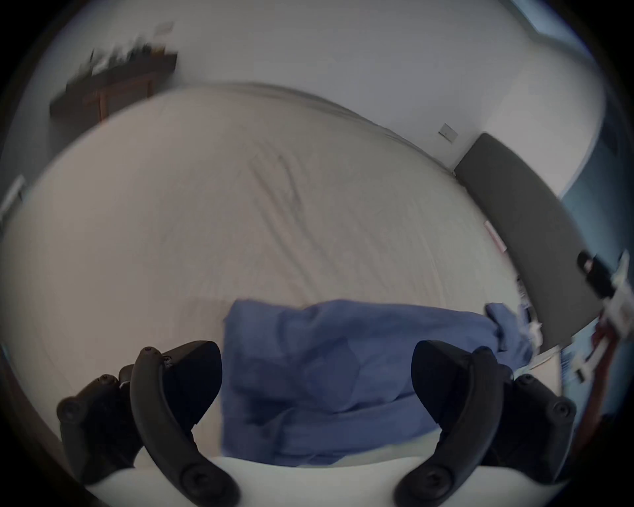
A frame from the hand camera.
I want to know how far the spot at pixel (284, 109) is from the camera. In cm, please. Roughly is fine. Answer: Approx. 49 cm.
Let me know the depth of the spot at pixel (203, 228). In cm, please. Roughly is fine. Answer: Approx. 17 cm.
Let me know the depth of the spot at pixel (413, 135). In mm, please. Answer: Approx. 1079 mm.
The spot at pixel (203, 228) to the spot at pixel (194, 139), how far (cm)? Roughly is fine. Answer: Approx. 22 cm.
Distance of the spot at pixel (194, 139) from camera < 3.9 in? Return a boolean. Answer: False
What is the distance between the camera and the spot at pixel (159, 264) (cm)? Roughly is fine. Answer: Approx. 13 cm.
